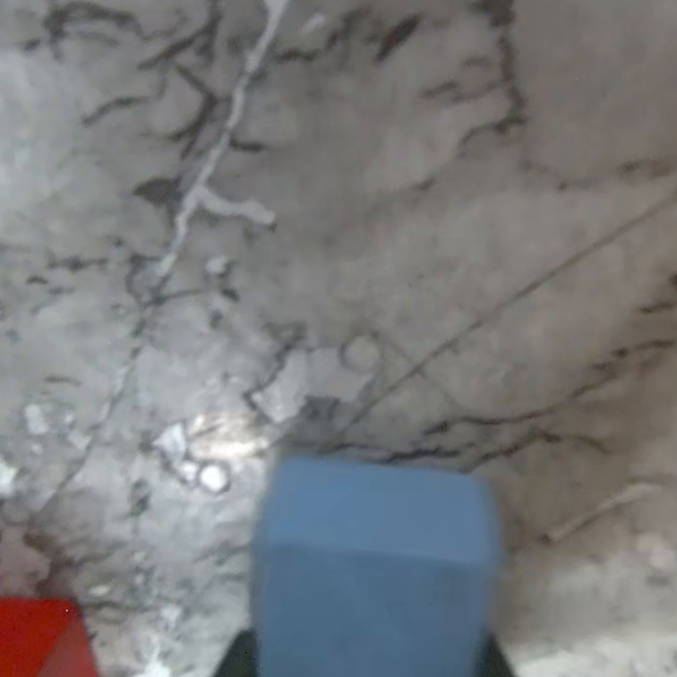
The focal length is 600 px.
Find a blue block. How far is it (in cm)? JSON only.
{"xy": [375, 544], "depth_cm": 7.1}
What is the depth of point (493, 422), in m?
0.08
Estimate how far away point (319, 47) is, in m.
0.06
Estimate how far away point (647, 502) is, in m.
0.08
